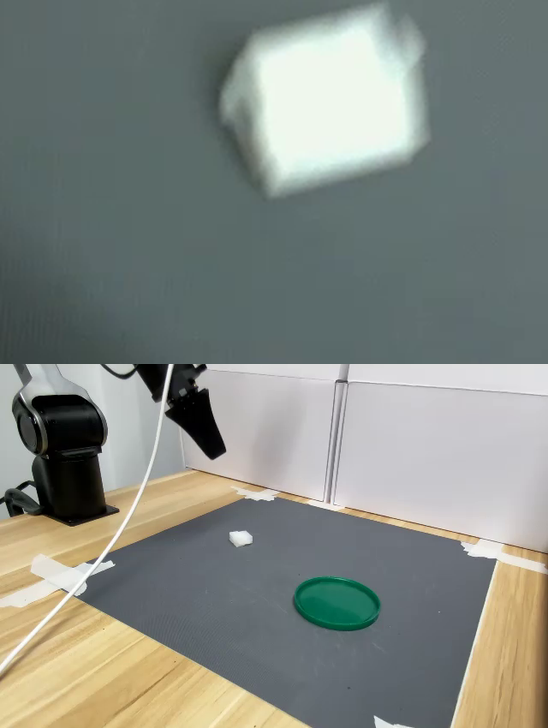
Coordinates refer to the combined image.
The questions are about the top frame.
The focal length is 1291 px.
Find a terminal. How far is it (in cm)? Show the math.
Position in the image: (327, 98)
Edge pixels: (223, 125), (422, 75)
Apparent span = √((422 − 223)² + (125 − 75)²) = 205 px
True span ≈ 3.5 cm
Depth = focal length × true span / apparent span = 1291 × 3.5 / 205 = 22.0 cm
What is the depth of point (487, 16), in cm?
22.4
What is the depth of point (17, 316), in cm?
21.6
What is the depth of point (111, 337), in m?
0.218
